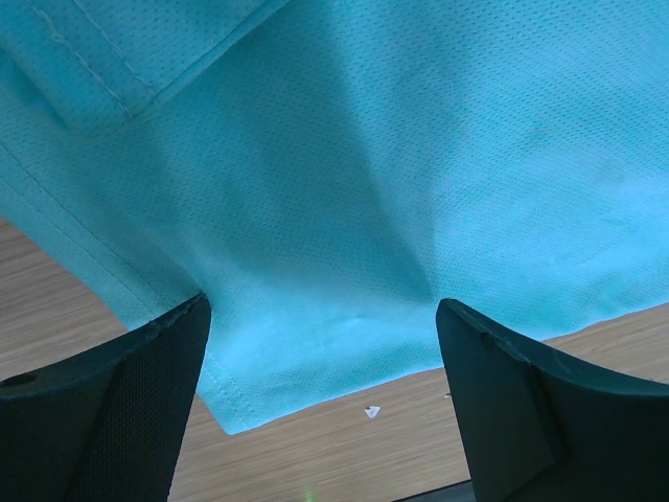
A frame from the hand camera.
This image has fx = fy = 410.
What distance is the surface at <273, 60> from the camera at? 0.098 meters
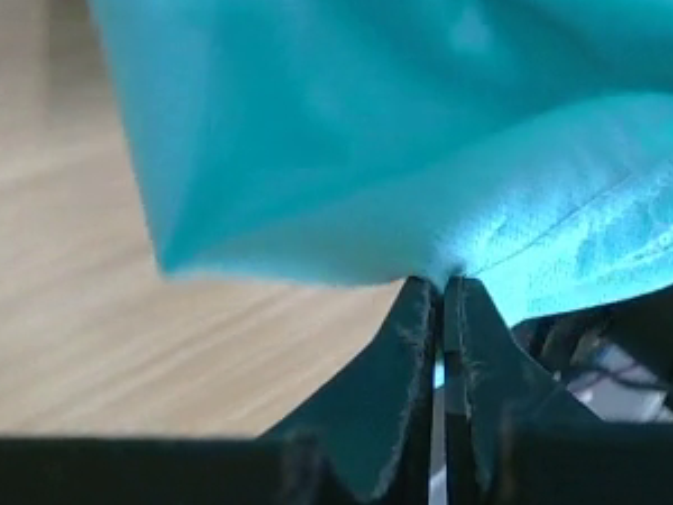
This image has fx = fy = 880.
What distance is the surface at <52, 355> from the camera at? 0.251 meters
